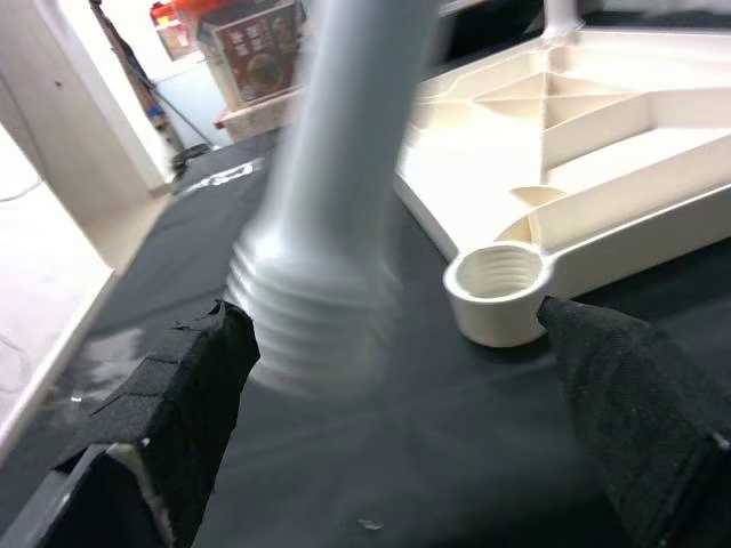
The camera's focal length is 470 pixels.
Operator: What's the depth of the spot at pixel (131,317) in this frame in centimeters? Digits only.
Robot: 45.5
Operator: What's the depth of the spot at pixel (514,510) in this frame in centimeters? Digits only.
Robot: 19.5
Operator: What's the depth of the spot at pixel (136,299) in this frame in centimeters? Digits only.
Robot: 48.6
